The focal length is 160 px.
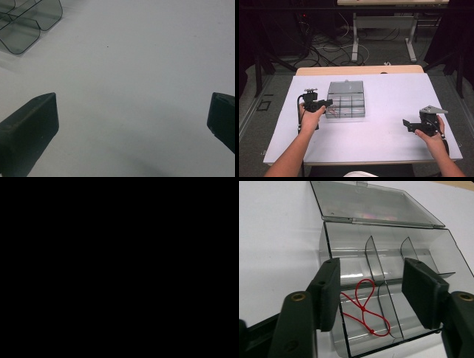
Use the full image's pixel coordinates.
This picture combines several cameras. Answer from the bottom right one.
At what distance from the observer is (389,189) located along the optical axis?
0.290 metres

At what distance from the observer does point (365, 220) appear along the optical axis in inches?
6.86

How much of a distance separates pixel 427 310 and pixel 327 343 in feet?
0.354

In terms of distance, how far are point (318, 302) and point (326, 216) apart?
0.112 meters

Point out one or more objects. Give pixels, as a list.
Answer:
- red string (367, 310)
- clear plastic box (448, 255)

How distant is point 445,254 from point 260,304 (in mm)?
239

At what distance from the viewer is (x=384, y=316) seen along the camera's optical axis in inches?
7.01

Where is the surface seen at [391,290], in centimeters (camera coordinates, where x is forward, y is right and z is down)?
(19.9, 4.4, 2.6)

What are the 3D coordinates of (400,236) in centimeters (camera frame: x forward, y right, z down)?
(21.5, 5.9, -4.4)

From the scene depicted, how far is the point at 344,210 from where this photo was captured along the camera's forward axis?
0.637 ft

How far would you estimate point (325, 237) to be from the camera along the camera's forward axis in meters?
0.150

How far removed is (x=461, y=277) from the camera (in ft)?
0.688

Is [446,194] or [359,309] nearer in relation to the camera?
[359,309]

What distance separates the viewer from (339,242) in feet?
0.659

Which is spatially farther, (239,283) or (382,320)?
(382,320)

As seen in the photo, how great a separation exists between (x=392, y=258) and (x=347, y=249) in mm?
66

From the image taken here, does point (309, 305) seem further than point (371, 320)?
No

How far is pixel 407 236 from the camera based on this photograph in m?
0.218
